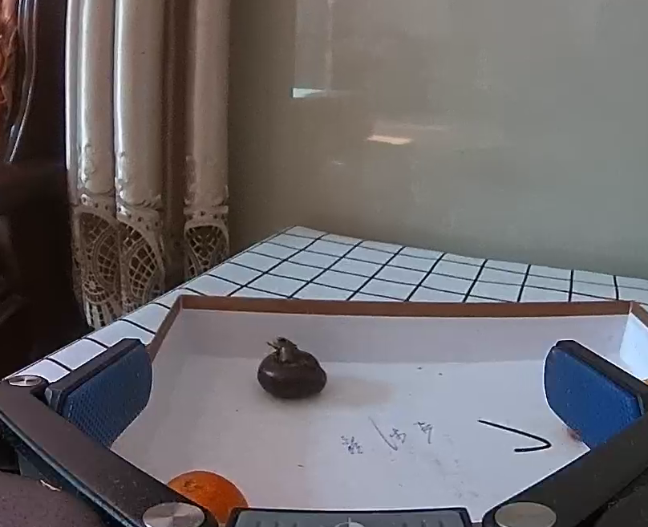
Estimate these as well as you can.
Which is the far one, the surface at x=348, y=121 or the surface at x=524, y=2? the surface at x=348, y=121
What is the depth value of the surface at x=179, y=112 in inches? around 27.1 inches
Is distance camera to the surface at x=1, y=95 smaller than 10 inches? Return a boolean. false
Kindly provide the distance between the surface at x=450, y=183 and the surface at x=161, y=360. (Unit: inches) around 16.9 inches
